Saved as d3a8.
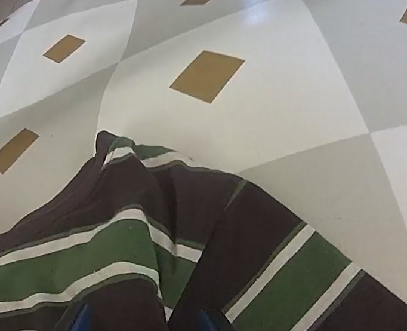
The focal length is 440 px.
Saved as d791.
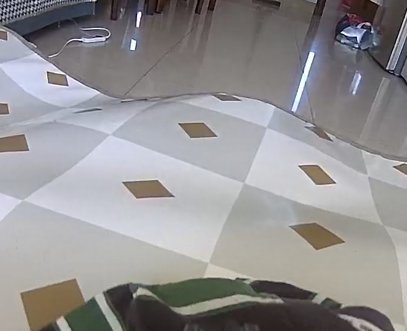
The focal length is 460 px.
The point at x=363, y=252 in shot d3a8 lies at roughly 191 mm from the camera.
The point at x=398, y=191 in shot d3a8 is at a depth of 204 mm.
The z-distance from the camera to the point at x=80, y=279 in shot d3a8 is 210 mm.
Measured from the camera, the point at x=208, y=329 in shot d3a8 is 111 mm away.
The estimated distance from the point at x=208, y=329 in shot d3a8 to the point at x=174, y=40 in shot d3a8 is 309 mm.
